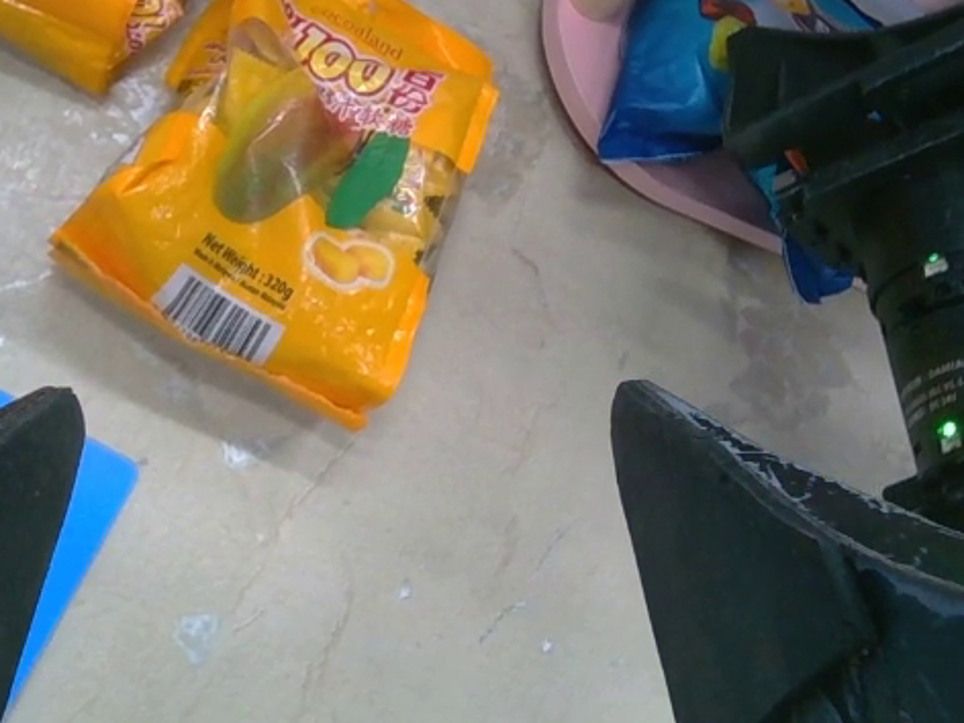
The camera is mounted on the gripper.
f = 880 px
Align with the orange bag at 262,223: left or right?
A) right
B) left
B

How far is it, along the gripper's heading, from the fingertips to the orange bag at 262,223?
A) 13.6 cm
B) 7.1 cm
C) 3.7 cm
A

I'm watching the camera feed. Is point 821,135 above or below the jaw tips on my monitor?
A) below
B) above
B

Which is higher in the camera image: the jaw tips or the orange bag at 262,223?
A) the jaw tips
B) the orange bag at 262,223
B

